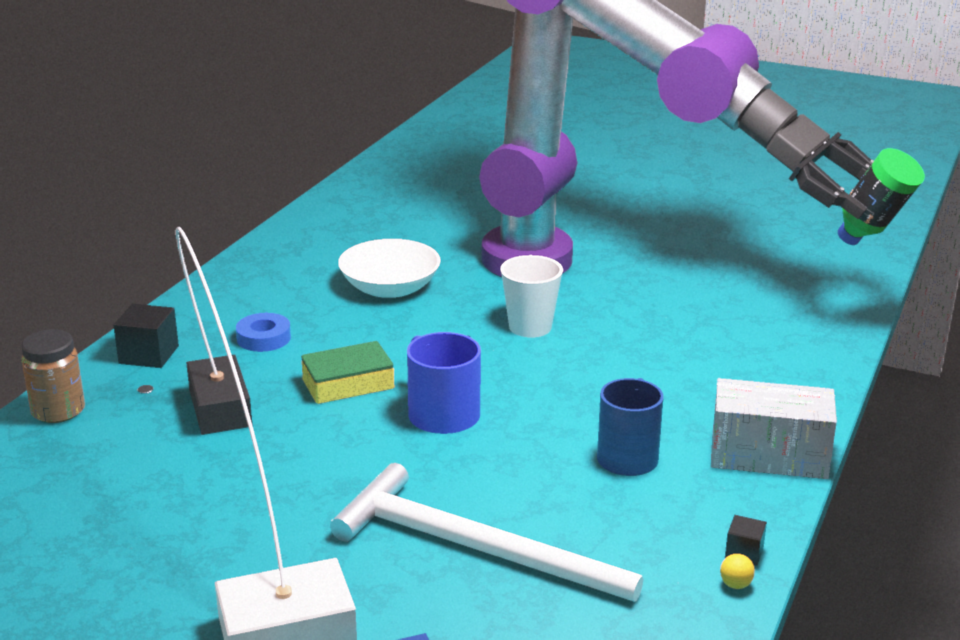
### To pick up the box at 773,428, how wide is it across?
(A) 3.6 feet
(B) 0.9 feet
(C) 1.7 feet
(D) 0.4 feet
(D) 0.4 feet

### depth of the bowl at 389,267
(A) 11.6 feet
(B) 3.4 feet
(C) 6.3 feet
(C) 6.3 feet

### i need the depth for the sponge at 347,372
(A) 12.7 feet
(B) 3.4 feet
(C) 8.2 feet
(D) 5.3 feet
(D) 5.3 feet

